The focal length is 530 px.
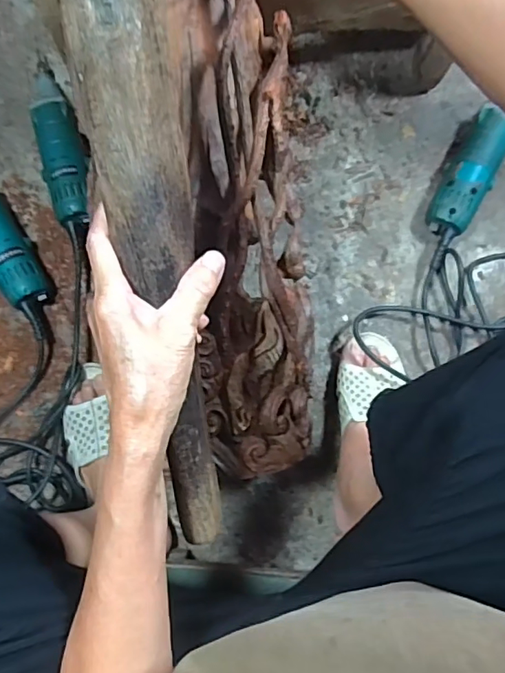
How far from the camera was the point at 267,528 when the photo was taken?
0.639 meters

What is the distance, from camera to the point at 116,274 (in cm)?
32.7

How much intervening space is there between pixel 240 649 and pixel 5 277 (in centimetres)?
50.0

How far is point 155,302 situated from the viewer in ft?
1.092

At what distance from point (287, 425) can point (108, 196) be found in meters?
0.262

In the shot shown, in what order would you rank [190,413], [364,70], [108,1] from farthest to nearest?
[364,70] → [190,413] → [108,1]

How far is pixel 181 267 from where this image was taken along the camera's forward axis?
0.335m

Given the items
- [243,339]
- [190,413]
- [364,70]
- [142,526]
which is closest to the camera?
[142,526]

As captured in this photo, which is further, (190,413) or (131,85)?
(190,413)

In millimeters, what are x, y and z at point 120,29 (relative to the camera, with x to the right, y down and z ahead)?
(-69, -157, 290)

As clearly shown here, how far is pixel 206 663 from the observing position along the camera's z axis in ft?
0.901

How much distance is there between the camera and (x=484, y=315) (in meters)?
0.686

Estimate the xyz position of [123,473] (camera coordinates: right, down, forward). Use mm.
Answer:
(-78, 84, 309)

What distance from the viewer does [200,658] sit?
0.278 meters

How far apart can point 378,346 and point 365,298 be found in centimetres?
6.5

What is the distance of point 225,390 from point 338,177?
379 mm

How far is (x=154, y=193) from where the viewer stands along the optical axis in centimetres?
31.2

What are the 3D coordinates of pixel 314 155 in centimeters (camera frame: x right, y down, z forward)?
(7.7, -22.7, 71.5)

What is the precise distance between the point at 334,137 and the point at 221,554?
0.546 meters

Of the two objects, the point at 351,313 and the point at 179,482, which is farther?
the point at 351,313

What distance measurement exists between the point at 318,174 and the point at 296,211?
21.6cm

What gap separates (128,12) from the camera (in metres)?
0.288

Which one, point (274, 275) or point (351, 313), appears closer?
point (274, 275)
